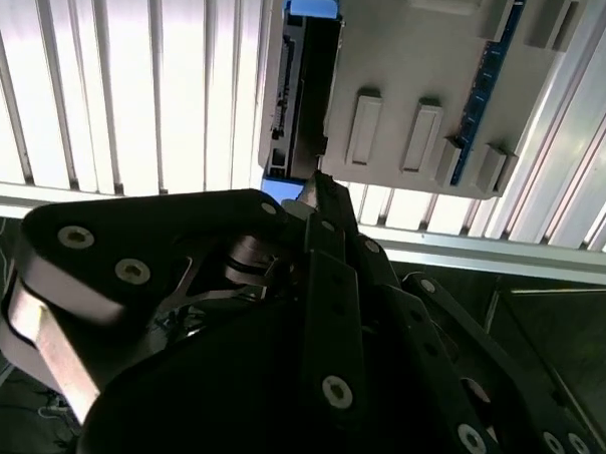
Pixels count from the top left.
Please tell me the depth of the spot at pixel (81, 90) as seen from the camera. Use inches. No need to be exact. 12 inches
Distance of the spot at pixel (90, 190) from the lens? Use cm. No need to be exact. 35 centimeters
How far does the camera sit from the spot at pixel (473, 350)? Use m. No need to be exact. 0.10 meters
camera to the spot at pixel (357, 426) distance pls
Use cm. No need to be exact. 6 centimeters
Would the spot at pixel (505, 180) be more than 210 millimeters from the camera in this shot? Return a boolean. true
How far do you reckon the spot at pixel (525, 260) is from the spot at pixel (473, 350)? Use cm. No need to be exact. 33 centimeters
